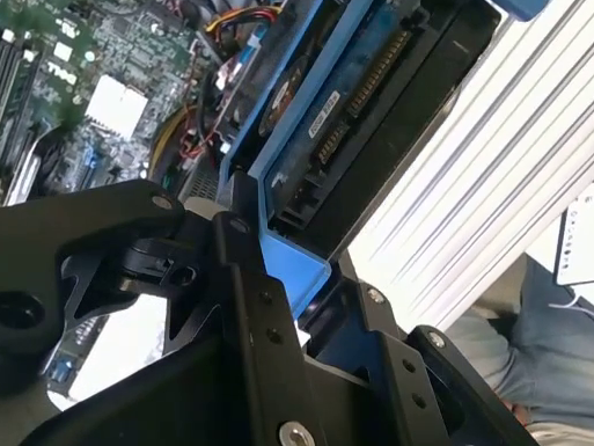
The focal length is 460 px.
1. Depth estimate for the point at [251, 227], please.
117 millimeters
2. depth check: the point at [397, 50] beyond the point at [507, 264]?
no
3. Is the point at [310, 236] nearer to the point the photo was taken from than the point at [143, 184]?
no
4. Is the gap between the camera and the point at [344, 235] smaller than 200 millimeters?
yes
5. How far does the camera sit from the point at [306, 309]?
136 millimeters
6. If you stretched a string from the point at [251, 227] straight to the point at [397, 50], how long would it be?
57 millimeters
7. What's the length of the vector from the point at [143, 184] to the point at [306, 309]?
60 millimeters
